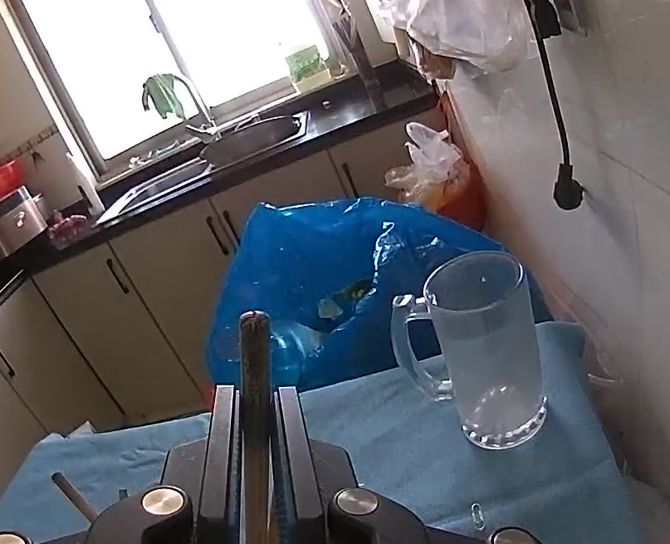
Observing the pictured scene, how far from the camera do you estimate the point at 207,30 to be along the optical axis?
1.788 m

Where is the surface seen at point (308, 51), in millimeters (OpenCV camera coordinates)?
(-78, -833, 1803)

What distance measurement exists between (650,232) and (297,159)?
1086mm

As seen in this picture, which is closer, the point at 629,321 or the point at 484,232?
the point at 629,321

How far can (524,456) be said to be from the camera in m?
0.388

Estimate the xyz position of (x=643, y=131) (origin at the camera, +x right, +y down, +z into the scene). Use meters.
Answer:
(0.265, -0.114, 0.360)

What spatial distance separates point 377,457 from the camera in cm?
44.8

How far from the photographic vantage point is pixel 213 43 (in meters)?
1.816

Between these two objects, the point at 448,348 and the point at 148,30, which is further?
the point at 148,30

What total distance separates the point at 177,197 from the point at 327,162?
0.447 meters

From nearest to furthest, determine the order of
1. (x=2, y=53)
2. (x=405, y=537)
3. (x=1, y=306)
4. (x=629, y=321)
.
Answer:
1. (x=405, y=537)
2. (x=629, y=321)
3. (x=1, y=306)
4. (x=2, y=53)

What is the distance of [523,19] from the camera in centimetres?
45.5

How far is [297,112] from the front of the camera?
184.5 centimetres

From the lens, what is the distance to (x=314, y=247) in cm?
78.3

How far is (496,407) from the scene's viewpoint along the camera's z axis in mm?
394

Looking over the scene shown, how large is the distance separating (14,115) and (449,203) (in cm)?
180.9

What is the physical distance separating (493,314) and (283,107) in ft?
5.480

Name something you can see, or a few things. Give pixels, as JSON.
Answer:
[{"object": "clear mug", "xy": [486, 359]}]
